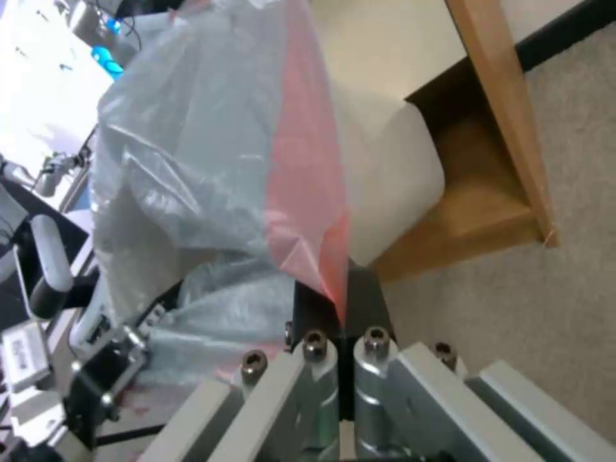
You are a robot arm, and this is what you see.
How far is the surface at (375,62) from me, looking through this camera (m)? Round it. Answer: 0.36 m or so.
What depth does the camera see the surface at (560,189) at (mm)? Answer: The camera is 488 mm from the surface at (560,189).
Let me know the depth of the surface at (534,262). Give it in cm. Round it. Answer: Roughly 47 cm from the viewpoint.
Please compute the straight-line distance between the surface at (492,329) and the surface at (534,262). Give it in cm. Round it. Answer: My estimate is 10 cm.
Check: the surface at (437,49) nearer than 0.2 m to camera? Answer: no
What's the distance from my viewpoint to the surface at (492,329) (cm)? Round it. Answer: About 47 cm from the camera.
